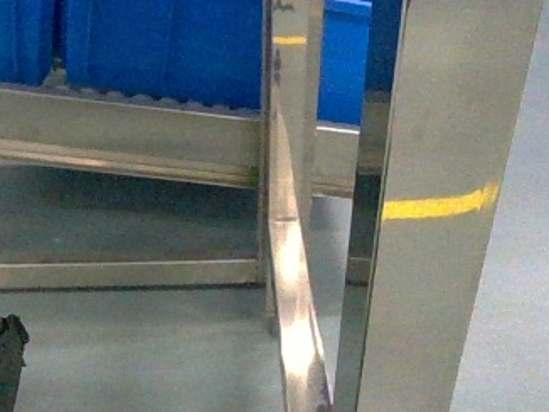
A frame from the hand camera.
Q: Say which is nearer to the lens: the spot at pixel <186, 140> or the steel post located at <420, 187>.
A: The steel post located at <420, 187>
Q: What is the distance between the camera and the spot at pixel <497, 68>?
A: Approx. 19.8cm
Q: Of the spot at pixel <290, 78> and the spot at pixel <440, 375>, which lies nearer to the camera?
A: The spot at pixel <440, 375>
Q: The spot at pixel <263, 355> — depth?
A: Approx. 88.7cm
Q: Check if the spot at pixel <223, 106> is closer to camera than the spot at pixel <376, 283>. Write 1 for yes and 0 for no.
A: 0
